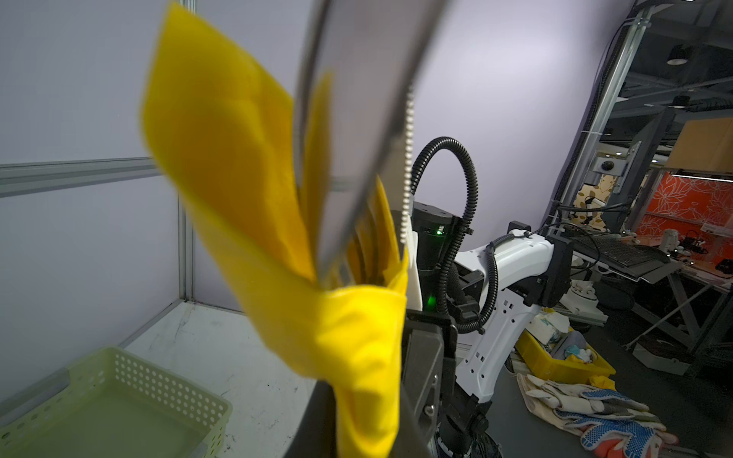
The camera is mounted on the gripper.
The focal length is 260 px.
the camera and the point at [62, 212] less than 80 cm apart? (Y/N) Y
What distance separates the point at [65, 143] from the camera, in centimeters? 43.4 cm from the camera.
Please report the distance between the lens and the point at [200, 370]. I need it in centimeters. 57.8 cm or so.
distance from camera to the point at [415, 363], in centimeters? Its depth is about 15.3 cm.
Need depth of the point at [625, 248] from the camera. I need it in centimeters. 72.5 cm, roughly.
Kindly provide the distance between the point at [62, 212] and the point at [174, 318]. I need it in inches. I'd say 14.4 in.
